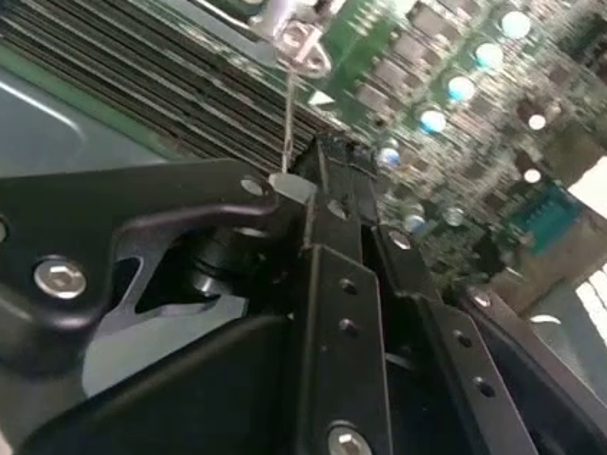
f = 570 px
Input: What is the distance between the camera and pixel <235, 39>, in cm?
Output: Depth: 19.1 cm.
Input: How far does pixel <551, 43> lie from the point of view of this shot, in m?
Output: 0.192 m.
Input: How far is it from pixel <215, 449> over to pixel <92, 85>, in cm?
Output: About 16.9 cm, straight-line.
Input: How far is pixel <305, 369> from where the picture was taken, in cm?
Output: It's about 7.2 cm away.
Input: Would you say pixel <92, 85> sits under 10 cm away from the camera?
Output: No
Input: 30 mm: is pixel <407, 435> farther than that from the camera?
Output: Yes
